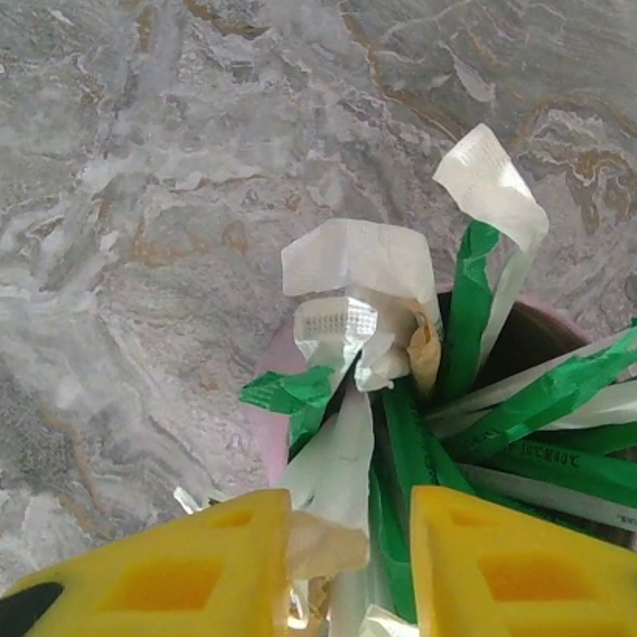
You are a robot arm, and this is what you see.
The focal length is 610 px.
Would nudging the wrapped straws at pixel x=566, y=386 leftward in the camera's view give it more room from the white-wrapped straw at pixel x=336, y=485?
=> No
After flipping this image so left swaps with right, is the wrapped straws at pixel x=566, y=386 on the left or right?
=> Left
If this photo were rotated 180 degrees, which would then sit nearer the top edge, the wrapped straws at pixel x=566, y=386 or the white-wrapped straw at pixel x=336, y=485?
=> The white-wrapped straw
